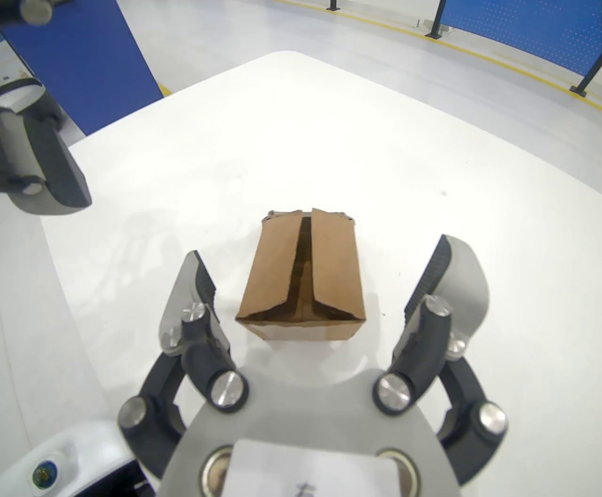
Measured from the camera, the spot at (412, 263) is 9.7 inches away.
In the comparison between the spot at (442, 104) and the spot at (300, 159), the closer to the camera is the spot at (300, 159).
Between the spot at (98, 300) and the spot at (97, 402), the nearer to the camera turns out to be the spot at (97, 402).
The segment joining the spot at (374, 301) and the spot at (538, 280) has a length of 7.3 inches.
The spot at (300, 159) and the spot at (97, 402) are 14.0 inches apart.
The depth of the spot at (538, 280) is 9.2 inches.
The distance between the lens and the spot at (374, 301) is 8.8 inches.
